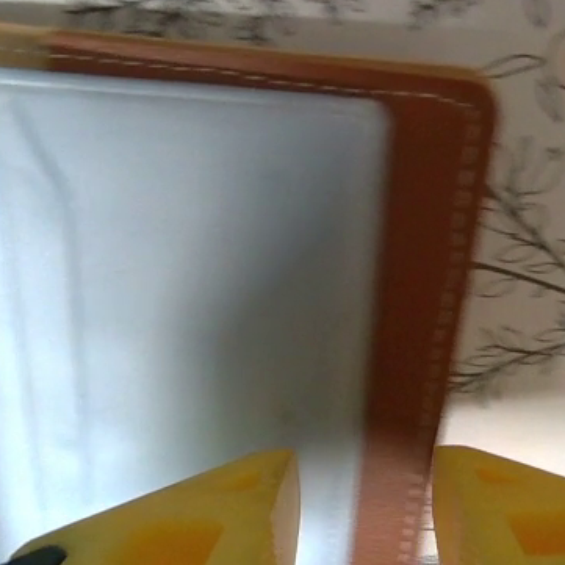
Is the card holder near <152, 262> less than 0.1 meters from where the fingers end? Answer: yes
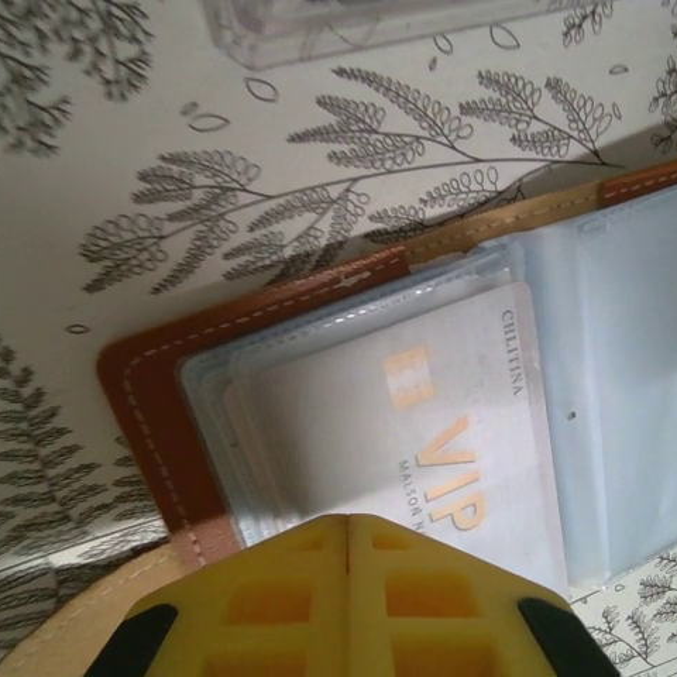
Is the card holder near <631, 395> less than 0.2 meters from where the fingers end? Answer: yes
